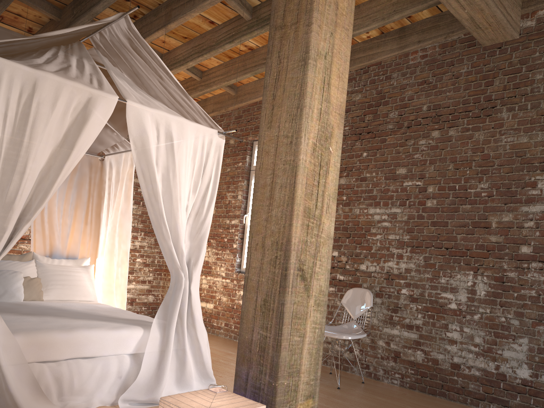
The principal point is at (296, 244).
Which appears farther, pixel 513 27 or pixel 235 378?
pixel 513 27

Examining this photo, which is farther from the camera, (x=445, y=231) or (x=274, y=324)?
(x=445, y=231)

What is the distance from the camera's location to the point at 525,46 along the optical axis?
3.98m

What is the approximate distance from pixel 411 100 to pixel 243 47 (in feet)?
6.78

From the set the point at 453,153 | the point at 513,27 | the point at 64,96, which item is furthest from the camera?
the point at 453,153

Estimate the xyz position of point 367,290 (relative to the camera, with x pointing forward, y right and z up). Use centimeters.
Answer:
(467, 73, -46)

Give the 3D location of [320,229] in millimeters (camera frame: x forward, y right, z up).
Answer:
(2131, 112, 70)

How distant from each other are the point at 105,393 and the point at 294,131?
2338mm

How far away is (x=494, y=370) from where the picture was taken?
3.91 m

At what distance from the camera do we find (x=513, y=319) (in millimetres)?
3844

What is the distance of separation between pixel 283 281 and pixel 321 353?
0.42 meters

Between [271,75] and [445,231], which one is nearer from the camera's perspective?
[271,75]

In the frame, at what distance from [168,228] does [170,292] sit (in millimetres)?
522

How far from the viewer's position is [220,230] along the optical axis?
21.5 feet

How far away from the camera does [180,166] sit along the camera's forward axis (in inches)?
138

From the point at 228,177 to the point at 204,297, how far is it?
1.73 metres

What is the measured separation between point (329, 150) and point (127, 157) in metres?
3.45

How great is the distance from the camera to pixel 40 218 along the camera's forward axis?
16.1ft

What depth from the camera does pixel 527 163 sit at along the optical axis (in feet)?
12.8

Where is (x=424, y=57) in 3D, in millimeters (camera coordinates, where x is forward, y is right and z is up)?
(4628, 1265, 1846)

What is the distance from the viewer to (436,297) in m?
4.31

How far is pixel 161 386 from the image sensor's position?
10.9 feet

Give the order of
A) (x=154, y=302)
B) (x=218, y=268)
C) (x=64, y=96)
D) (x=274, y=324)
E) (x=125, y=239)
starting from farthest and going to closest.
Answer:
(x=154, y=302) > (x=218, y=268) > (x=125, y=239) > (x=64, y=96) > (x=274, y=324)
